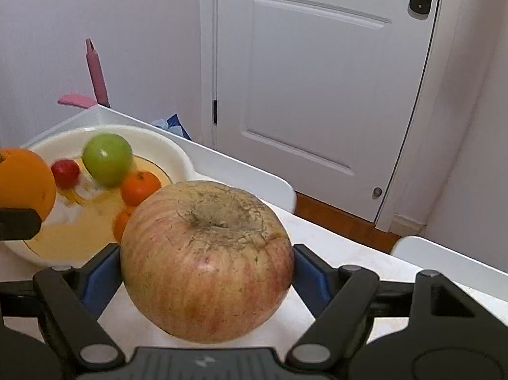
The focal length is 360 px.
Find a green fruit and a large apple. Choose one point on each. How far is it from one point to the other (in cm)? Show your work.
Green fruit: at (106, 153), depth ≈ 34.5 cm
Large apple: at (205, 251), depth ≈ 10.9 cm
Difference across the image ≈ 10.3 cm
Depth difference = 34.5 - 10.9 = 23.6 cm
Straight-line distance = sqrt(difference across the image^2 + depth difference^2) = sqrt(10.3^2 + 23.6^2) = 25.7 cm
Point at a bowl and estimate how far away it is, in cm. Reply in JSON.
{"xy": [151, 147], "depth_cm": 39.8}
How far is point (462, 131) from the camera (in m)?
0.92
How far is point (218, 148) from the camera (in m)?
1.62
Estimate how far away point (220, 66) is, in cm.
137.9
